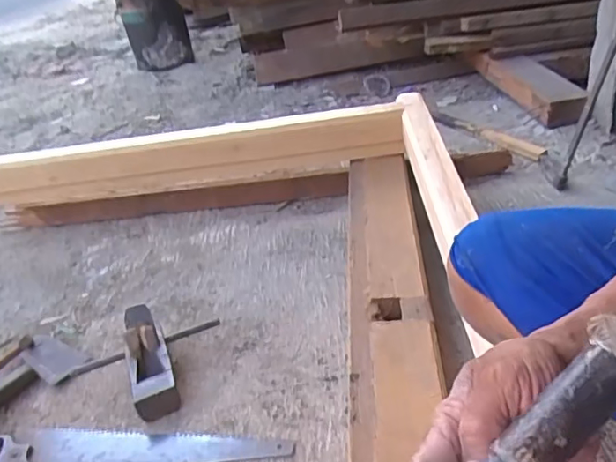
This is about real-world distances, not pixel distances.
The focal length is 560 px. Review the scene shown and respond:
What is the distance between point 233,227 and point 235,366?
1.496ft

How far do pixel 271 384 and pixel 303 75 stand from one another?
1.515 metres

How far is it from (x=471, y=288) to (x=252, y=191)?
86.2 cm

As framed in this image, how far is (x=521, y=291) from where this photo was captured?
511 mm

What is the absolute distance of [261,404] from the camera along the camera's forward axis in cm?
80.3

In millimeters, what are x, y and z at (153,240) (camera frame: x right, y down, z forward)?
(-349, 21, 1270)

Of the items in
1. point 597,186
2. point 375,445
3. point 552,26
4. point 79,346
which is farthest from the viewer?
point 552,26

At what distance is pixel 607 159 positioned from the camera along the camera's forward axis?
1.338 metres

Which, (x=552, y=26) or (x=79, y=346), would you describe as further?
(x=552, y=26)

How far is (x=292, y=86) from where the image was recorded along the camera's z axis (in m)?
2.077

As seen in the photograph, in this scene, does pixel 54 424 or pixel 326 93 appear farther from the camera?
pixel 326 93

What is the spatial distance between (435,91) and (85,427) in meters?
1.645

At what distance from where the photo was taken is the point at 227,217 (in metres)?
1.317

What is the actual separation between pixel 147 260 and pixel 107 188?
21.7cm

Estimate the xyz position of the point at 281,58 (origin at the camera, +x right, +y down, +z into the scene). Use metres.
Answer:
(-0.099, -0.642, 2.089)

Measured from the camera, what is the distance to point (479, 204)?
46.77 inches

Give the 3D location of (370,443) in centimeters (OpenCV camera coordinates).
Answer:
(7.3, 24.8, 65.6)

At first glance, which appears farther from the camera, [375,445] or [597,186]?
[597,186]

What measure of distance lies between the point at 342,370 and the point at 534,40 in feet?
4.861

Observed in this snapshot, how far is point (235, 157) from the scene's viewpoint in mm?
1238

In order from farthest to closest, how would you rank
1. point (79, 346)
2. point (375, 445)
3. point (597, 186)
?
point (597, 186), point (79, 346), point (375, 445)

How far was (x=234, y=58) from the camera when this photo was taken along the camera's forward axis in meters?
2.503

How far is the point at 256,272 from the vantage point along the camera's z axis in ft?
3.569
